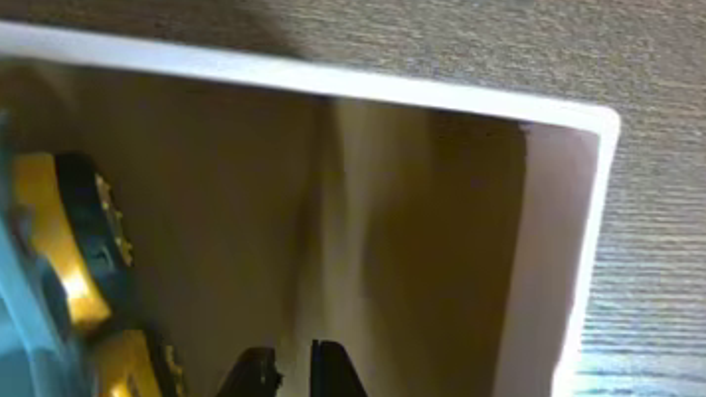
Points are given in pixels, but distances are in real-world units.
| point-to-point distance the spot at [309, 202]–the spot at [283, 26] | 4.5 centimetres |
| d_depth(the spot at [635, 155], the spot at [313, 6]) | 4.2 centimetres |
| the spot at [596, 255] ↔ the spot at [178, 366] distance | 12.7 centimetres |
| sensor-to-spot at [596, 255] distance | 20.5 centimetres |
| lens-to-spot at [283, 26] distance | 15.8 centimetres |
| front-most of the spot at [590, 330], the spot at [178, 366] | The spot at [178, 366] |
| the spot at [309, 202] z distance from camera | 15.8 centimetres |
